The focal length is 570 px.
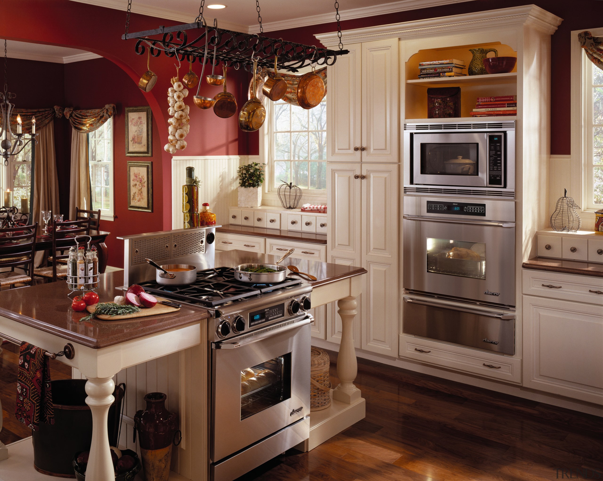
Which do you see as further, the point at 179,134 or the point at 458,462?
the point at 179,134

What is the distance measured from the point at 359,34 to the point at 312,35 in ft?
3.54

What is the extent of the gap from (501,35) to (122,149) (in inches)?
179

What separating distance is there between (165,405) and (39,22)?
123 inches

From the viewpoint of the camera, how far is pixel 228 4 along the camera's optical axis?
15.1 ft

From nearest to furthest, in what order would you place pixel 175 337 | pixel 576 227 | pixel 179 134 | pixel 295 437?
pixel 175 337 → pixel 295 437 → pixel 576 227 → pixel 179 134

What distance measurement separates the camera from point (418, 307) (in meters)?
4.05

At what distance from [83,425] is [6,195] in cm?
546

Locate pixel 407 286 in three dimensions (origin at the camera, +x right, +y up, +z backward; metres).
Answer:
(0.76, -0.33, -4.10)

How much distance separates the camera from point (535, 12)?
3463 mm

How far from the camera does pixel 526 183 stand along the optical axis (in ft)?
11.8

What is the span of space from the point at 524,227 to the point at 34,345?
287cm

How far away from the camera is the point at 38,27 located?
4176 mm

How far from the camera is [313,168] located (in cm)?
545

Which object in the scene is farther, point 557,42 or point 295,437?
point 557,42

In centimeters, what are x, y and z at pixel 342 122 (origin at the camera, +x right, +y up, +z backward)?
(31, 90, -430)

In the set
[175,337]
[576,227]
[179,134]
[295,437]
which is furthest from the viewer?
[179,134]

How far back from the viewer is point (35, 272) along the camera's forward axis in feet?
17.9

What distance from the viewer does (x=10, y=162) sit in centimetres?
737

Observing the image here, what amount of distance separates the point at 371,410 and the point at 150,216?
3673mm

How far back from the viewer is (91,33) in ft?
14.7

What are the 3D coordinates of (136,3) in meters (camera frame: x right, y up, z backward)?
(-1.34, 1.93, -4.64)

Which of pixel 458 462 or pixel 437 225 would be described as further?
pixel 437 225
